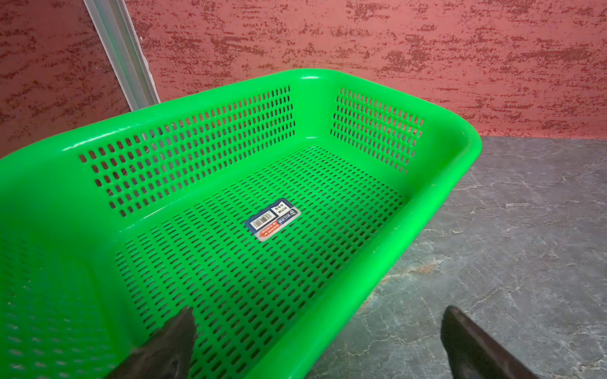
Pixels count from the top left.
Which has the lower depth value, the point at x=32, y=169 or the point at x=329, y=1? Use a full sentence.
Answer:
Of the point at x=32, y=169 and the point at x=329, y=1, the one in front from the camera's view is the point at x=32, y=169.
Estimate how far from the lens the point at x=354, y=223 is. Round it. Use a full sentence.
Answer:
Seen from the camera, the point at x=354, y=223 lies at a depth of 11 inches.
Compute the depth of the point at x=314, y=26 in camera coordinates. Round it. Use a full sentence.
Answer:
The image puts the point at x=314, y=26 at a depth of 14 inches.
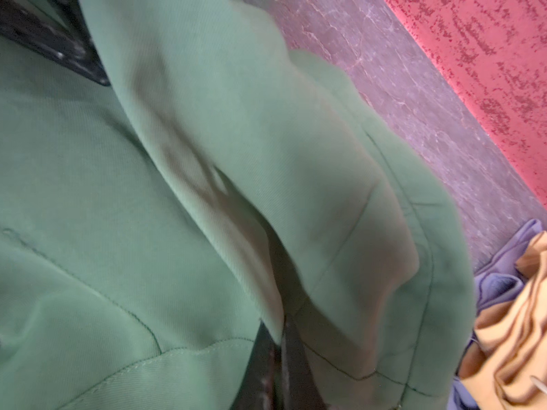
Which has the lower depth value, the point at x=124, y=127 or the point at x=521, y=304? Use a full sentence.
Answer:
Of the point at x=124, y=127 and the point at x=521, y=304, the one in front from the camera's view is the point at x=124, y=127.
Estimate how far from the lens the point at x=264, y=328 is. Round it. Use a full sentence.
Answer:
Seen from the camera, the point at x=264, y=328 lies at a depth of 3 inches.
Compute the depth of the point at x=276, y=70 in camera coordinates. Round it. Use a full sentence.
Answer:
The image puts the point at x=276, y=70 at a depth of 3 inches.
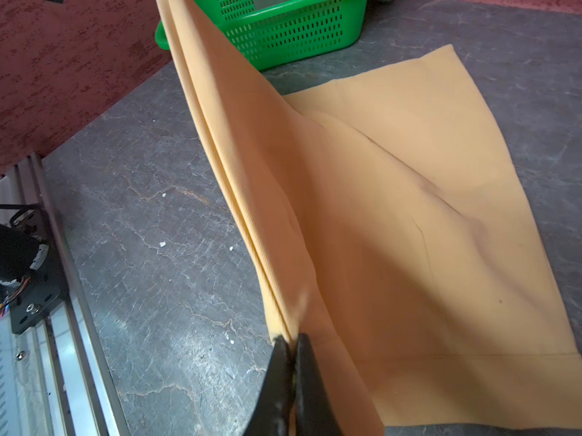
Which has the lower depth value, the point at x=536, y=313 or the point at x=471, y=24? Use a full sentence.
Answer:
Of the point at x=536, y=313 and the point at x=471, y=24, the one in front from the camera's view is the point at x=536, y=313.
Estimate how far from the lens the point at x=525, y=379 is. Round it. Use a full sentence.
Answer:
Seen from the camera, the point at x=525, y=379 lies at a depth of 7 inches.
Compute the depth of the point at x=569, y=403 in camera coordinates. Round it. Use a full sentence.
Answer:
The image puts the point at x=569, y=403 at a depth of 7 inches.
